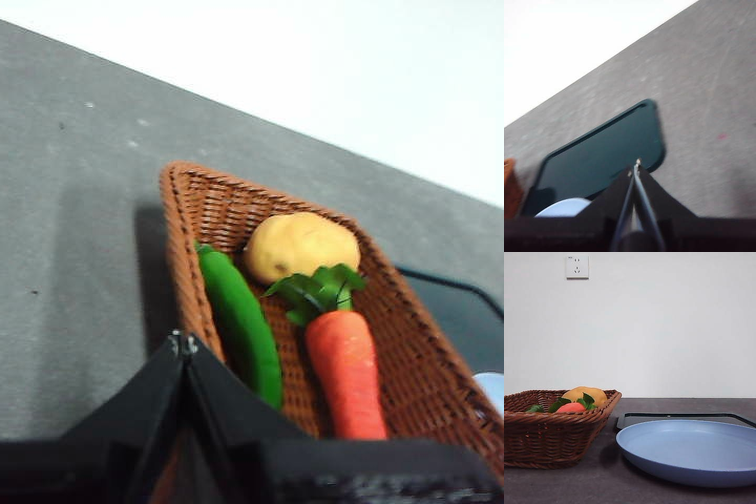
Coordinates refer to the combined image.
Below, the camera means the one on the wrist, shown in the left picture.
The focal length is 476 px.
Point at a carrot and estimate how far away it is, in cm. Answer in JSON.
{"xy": [344, 364], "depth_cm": 28.8}
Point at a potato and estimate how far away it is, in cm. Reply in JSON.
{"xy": [303, 246], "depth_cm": 34.7}
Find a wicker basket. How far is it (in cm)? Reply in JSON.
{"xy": [187, 246], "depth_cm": 28.1}
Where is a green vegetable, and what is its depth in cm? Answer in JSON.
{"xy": [239, 319], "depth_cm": 29.0}
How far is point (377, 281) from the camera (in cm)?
38.0
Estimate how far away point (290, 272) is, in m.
0.351
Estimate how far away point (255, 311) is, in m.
0.292
